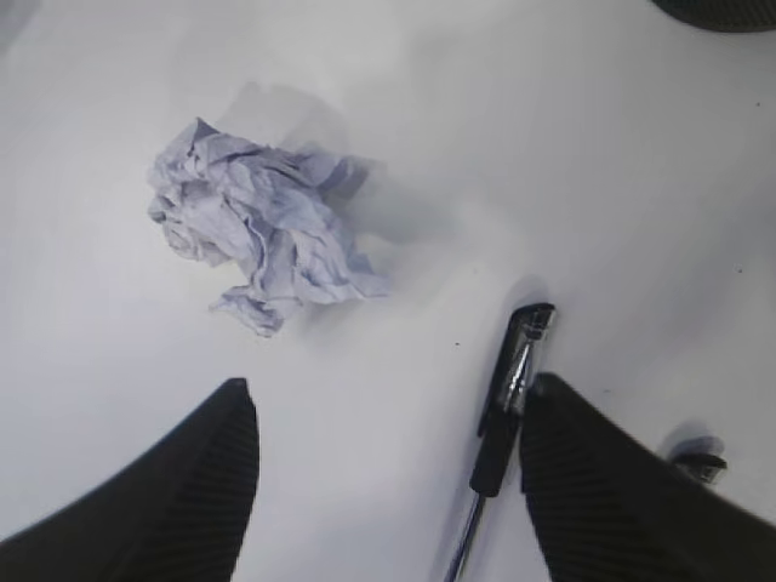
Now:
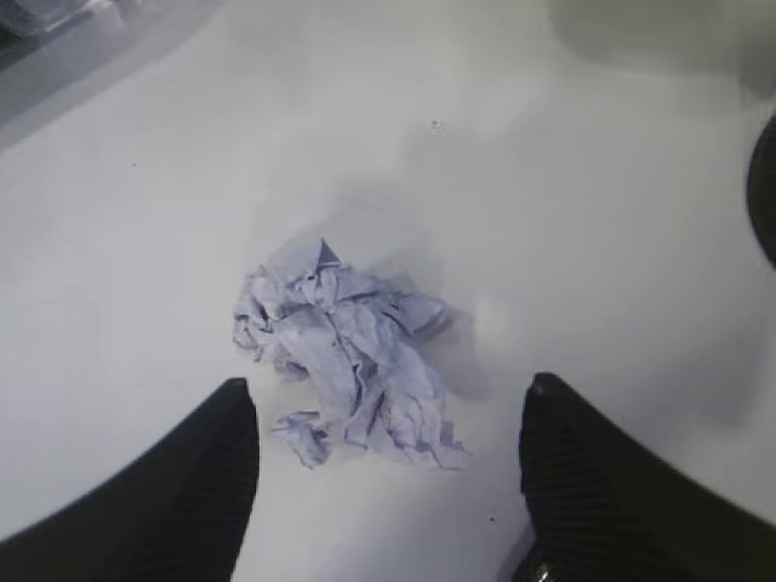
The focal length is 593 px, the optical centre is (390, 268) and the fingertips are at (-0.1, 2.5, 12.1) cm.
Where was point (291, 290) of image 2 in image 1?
[174, 170]
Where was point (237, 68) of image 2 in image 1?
out of view
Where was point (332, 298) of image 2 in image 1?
[207, 164]
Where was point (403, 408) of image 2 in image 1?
[308, 249]
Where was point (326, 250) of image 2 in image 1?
[204, 126]
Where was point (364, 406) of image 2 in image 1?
[278, 260]
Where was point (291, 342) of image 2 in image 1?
[190, 219]
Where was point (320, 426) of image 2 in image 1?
[256, 294]
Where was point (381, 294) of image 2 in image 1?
[265, 153]
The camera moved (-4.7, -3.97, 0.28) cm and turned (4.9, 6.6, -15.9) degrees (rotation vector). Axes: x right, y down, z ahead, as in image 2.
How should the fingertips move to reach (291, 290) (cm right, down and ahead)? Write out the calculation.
In image 1: (174, 170)
Lens distortion: small
With the camera's turn undone = (174, 170) rotated by (-4.9, -6.6, 15.9) degrees = (128, 151)
Disparity in x = 128 - 291 = -163 px
Pixels from centre = 128 - 390 = -262 px
Depth = (focal length * move right - pixels from centre * move ahead) / disparity = (593 * (-4.7) - (-262) * 0.28) / (-163) = (-2787.1 - (-73.36)) / (-163) = -2713.74 / (-163) = 16.6 cm
Right of the camera = (x - centre x) * depth / focal length = (291 - 390) * 16.6 / 593 = -2.8 cm
Down from the camera = (y - centre y) * depth / focal length = (290 - 268) * 16.6 / 593 = 0.6 cm
Offset = (right, down, depth) - fingertips = (-2.8, 0.6, 16.6) - (-0.1, 2.5, 12.1) = (-2.7, -1.9, 4.5) cm
Between the fingers? no
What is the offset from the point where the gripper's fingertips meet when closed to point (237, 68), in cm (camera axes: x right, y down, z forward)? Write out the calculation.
In image 1: out of view, so can't triangulate
Depth by eye: about 22.3 cm
Right of the camera = (x - centre x) * depth / focal length = (237 - 390) * 22.3 / 593 = -5.8 cm
Down from the camera = (y - centre y) * depth / focal length = (68 - 268) * 22.3 / 593 = -7.5 cm
Offset = (right, down, depth) - fingertips = (-5.8, -7.5, 22.3) - (-0.1, 2.5, 12.1) = (-5.7, -10.0, 10.2) cm
Between the fingers? no
